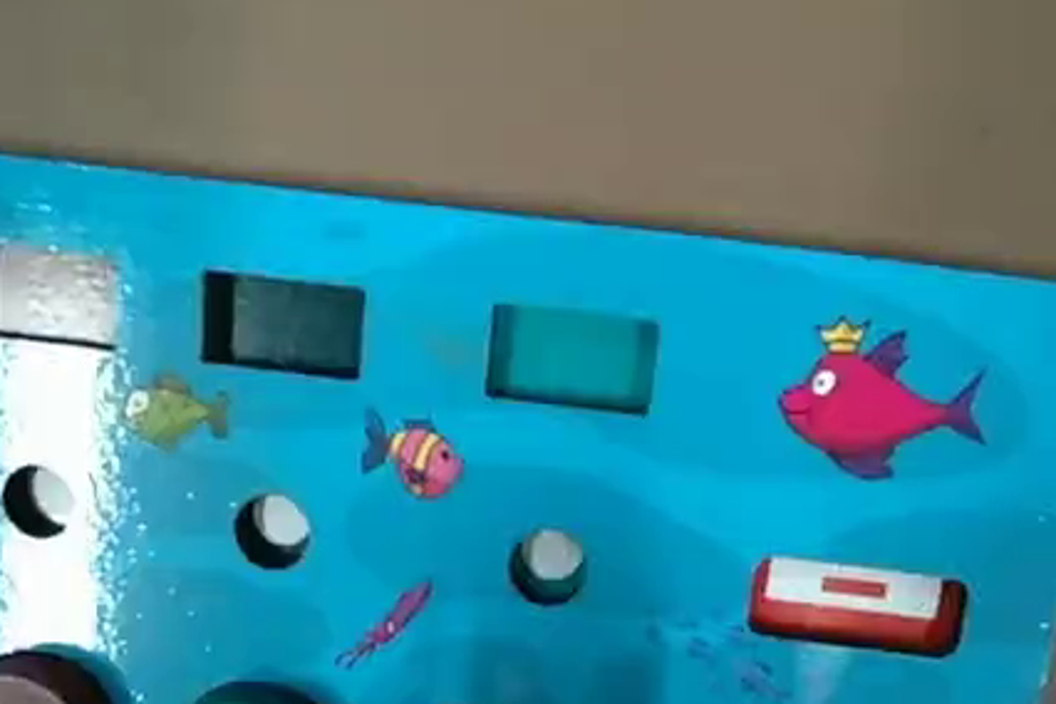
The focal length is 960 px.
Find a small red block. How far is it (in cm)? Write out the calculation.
Position in the image: (806, 601)
Edge pixels: (751, 593), (963, 619)
Size in pixels = sqrt((963 - 751)^2 + (619 - 593)^2) = 214 px
True size ≈ 3.4 cm
Distance from the camera = focal length * true size / size in pixels = 960 * 3.4 / 214 = 15.3 cm
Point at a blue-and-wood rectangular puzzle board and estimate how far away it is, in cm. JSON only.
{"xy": [442, 382], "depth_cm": 14.7}
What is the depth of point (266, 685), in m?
0.157
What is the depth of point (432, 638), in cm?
15.5
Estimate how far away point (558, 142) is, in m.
0.142
